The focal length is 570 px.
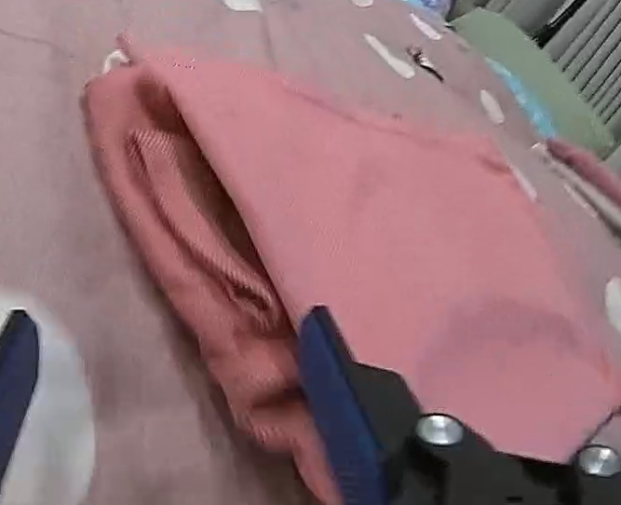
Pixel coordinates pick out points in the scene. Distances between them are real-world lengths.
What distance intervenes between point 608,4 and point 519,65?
1.172 ft

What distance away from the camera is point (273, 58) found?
36.2 cm

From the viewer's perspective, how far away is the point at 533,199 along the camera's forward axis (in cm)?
52.8

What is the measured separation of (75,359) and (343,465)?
0.277 feet

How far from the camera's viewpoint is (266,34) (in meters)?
0.385

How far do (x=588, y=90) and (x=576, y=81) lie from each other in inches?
1.87

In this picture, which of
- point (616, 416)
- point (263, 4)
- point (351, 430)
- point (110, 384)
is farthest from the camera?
point (263, 4)

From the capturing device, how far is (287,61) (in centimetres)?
37.4

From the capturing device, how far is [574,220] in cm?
58.5

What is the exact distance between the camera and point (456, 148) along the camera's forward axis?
0.466 meters

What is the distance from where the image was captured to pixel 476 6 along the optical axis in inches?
64.82

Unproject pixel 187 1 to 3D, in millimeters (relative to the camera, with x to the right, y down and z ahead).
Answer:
(-76, -163, 342)

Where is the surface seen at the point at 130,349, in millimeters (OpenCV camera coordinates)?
(-50, 29, 157)

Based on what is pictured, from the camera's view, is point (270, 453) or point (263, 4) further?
point (263, 4)

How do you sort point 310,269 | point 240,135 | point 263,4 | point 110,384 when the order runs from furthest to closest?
point 263,4 → point 240,135 → point 310,269 → point 110,384

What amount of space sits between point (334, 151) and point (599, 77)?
135.5 centimetres

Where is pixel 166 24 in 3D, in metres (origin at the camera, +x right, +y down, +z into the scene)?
(-0.079, -0.130, 0.301)

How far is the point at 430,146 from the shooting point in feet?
1.385

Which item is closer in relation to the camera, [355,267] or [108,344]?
[108,344]

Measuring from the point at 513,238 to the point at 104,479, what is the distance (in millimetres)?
346

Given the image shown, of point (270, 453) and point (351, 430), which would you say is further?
point (270, 453)

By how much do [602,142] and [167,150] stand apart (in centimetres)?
126.7

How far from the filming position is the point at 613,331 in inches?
18.76
